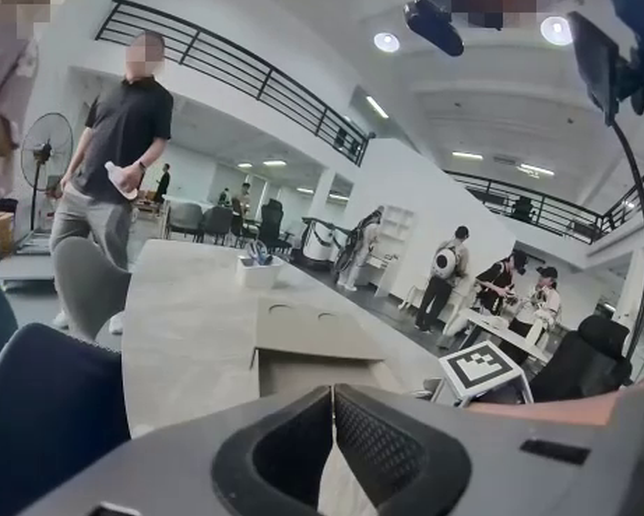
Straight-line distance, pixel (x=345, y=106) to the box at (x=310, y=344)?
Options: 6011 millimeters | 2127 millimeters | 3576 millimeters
6011 millimeters
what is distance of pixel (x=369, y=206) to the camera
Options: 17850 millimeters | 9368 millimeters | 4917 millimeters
4917 millimeters
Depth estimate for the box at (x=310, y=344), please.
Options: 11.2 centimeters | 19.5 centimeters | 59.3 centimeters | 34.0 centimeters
34.0 centimeters
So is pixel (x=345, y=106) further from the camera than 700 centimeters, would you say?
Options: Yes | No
No
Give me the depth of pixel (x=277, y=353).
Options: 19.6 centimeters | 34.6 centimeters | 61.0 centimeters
34.6 centimeters
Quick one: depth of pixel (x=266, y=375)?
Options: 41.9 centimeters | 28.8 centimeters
28.8 centimeters
